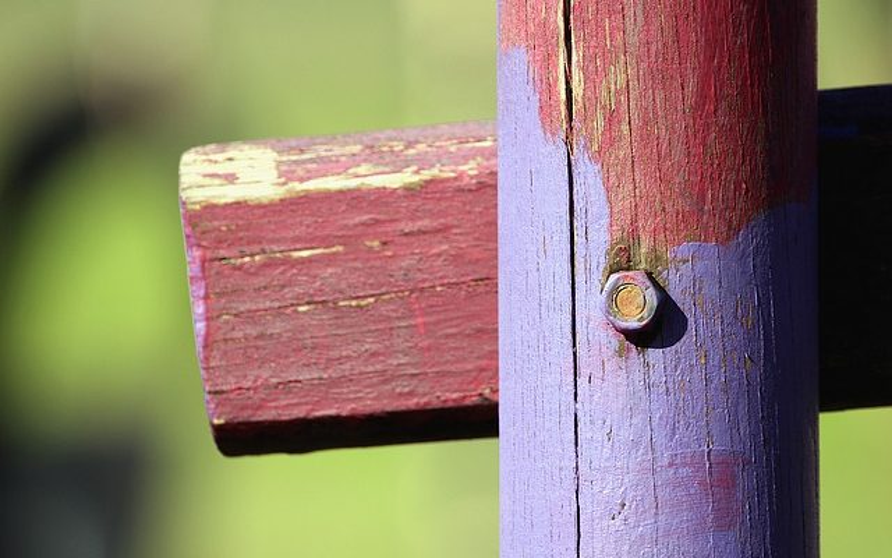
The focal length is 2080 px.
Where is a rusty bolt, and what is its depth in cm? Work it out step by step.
Pixel: (632, 302)
Endpoints: (627, 271), (636, 332)
Span in pixels = √((636 − 627)² + (332 − 271)²) = 62 px
Actual span ≈ 1.9 cm
Depth = focal length × actual span / span in pixels = 2080 × 1.9 / 62 = 63.7 cm
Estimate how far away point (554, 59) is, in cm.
65.0
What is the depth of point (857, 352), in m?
0.722
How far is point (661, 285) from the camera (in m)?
0.640
